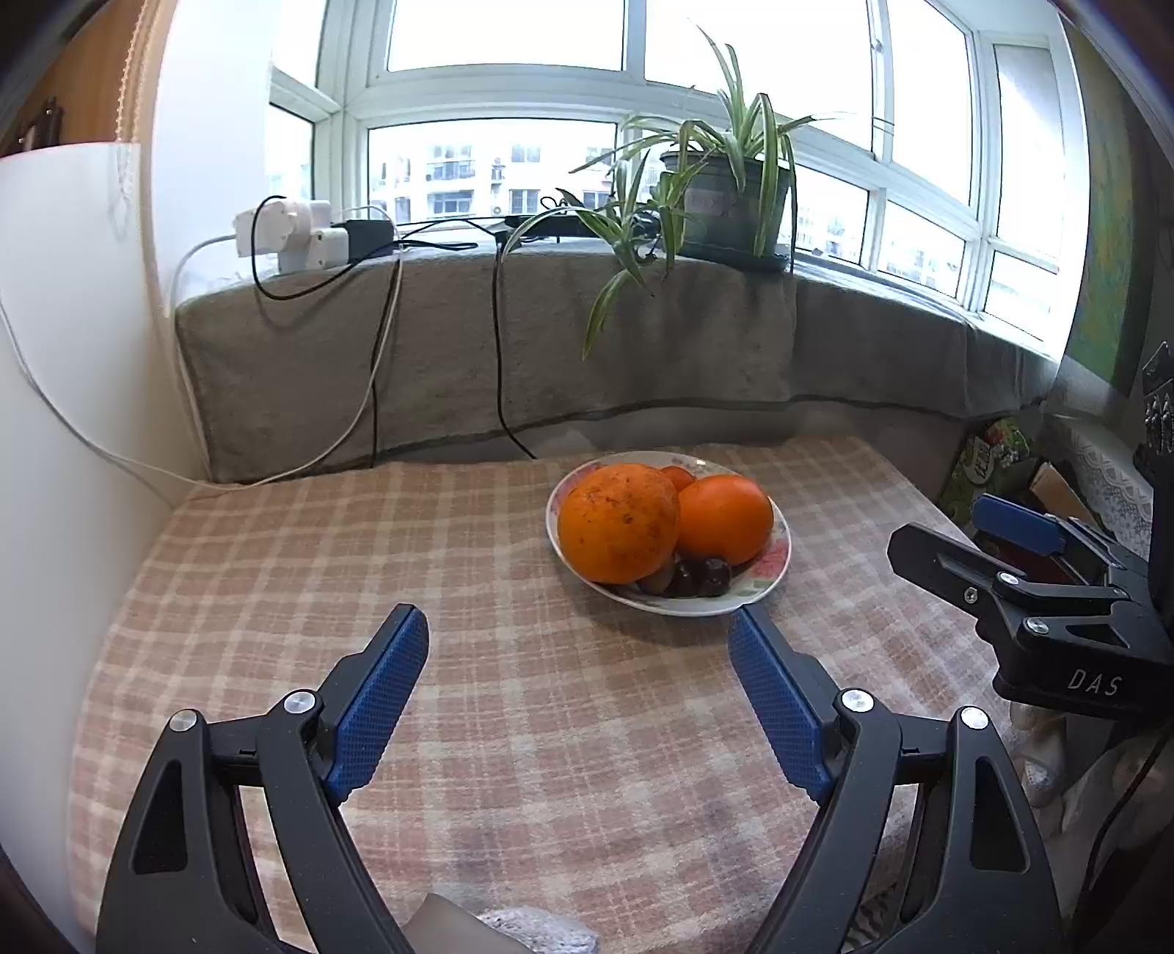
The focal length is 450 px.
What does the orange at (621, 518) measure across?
Around 6.7 centimetres, I'd say.
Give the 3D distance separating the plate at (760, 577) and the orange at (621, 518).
About 11.5 centimetres, straight-line.
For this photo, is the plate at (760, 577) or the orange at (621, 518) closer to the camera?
Closer: the orange
